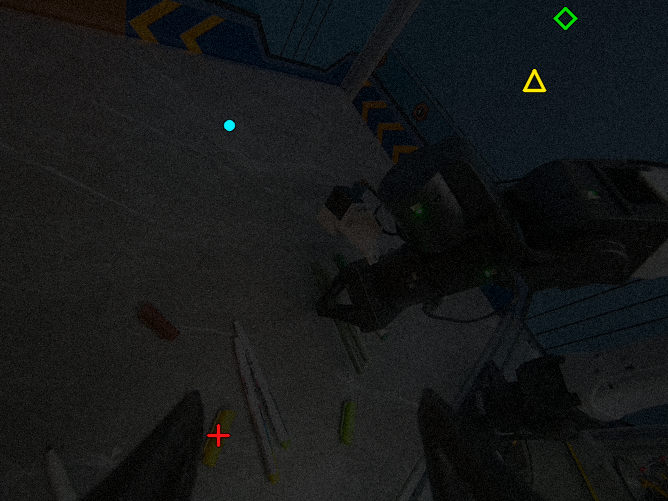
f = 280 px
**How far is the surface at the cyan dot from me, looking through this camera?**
46.0 centimetres from the camera.

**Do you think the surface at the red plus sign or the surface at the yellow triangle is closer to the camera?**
Closer: the surface at the red plus sign

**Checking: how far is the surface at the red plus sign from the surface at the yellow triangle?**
I'd say 80.0 centimetres.

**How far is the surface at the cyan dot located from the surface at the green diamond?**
About 66.8 centimetres.

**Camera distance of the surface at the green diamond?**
About 57.1 centimetres from the camera.

